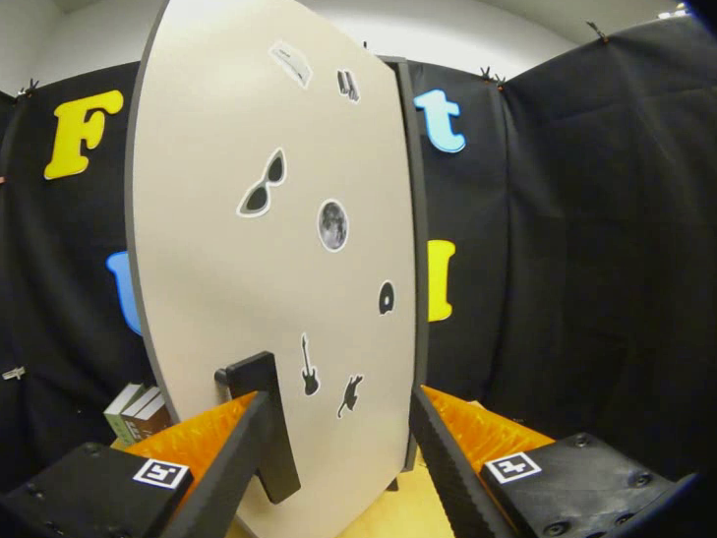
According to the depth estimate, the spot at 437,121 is 109.7 cm from the camera.
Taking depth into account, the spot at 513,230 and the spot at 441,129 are 54.5 cm apart.
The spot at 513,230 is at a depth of 120.6 cm.
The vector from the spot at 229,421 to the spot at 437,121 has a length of 127.1 cm.
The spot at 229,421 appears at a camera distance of 12.0 cm.
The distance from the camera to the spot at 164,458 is 7.9 cm.
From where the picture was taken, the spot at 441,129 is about 110.4 cm away.
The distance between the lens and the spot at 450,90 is 109.3 cm.
